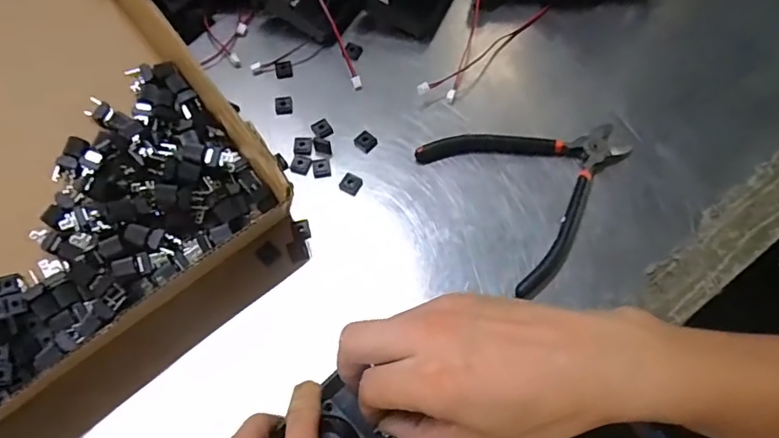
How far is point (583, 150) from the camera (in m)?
0.369
